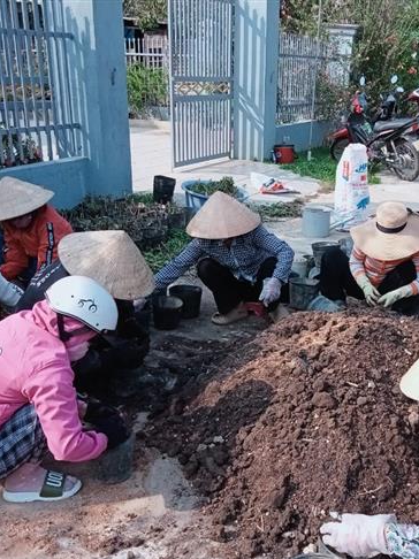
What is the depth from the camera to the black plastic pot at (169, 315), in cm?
471.9
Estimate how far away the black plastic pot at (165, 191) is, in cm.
726.2
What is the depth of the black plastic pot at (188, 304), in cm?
490.2
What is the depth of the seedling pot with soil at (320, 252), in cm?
533.6
